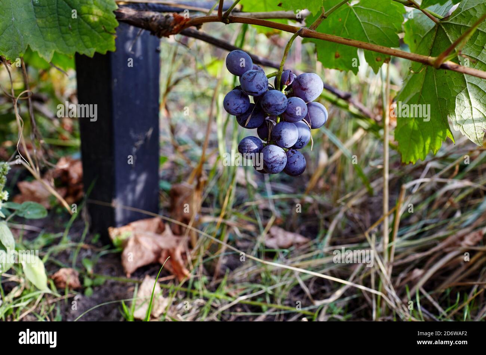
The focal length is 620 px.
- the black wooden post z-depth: 583 mm
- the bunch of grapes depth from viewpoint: 364 mm
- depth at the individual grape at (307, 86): 368 mm
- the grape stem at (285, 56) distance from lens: 367 mm
